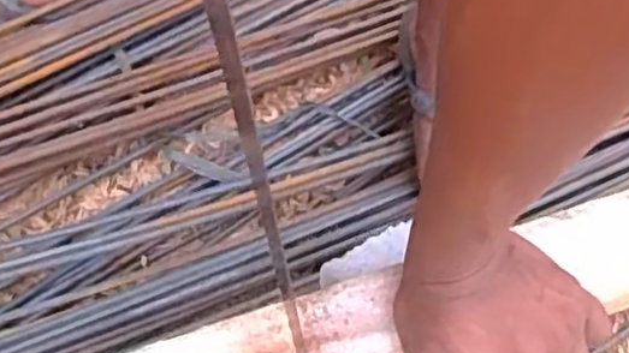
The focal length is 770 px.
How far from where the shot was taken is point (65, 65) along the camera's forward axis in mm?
757

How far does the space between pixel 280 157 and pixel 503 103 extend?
488 mm

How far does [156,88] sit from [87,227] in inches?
6.02

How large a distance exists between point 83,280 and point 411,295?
37.4 cm

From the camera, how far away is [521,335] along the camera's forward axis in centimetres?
38.7

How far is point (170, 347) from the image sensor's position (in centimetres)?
41.8

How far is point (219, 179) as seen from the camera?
28.68 inches

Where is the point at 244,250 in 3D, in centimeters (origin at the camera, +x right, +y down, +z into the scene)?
(-5.9, 6.2, 63.7)

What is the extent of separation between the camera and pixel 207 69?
758mm

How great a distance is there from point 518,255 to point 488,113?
153 millimetres

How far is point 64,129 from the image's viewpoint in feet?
2.420

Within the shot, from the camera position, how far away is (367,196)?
0.698m

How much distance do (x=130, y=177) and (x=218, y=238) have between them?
0.105 meters

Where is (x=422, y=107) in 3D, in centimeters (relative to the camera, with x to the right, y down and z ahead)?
(9.6, -6.0, 70.1)

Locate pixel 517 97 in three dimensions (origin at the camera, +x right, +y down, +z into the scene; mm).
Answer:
(69, -26, 269)

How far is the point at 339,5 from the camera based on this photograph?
855mm

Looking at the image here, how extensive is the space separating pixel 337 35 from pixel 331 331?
1.551 feet

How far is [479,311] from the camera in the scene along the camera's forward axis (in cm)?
38.8
